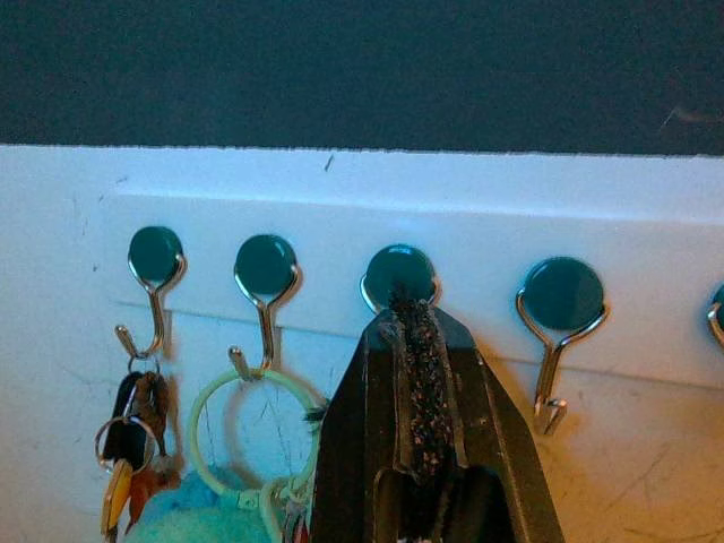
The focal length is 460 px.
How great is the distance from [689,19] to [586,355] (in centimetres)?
8.2

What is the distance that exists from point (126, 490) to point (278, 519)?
57mm

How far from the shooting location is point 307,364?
0.143 m

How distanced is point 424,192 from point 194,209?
78mm

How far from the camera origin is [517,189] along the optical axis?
121 mm

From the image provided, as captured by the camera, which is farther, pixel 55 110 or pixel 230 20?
pixel 55 110

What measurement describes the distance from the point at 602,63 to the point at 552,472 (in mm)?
105

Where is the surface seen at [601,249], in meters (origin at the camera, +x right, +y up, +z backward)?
(0.059, 0.004, -0.113)

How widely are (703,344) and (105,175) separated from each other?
0.624 feet

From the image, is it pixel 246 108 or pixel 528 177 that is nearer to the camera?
pixel 528 177

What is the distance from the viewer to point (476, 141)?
12.3 cm

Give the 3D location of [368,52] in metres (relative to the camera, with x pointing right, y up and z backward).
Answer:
(0.002, 0.061, -0.132)

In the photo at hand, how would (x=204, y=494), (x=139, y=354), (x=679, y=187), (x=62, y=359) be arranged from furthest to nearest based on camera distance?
1. (x=62, y=359)
2. (x=139, y=354)
3. (x=204, y=494)
4. (x=679, y=187)

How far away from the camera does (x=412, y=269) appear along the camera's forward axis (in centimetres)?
12.3

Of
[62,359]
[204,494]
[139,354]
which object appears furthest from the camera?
[62,359]

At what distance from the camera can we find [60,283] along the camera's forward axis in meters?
0.181

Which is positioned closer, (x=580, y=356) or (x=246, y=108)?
(x=580, y=356)

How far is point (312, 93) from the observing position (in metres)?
0.138

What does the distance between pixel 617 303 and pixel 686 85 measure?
54 mm

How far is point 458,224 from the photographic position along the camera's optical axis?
126mm

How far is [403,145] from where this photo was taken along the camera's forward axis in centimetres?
12.9

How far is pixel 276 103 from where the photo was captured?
142 mm

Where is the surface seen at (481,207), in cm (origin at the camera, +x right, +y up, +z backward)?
(3.2, 1.6, -12.5)
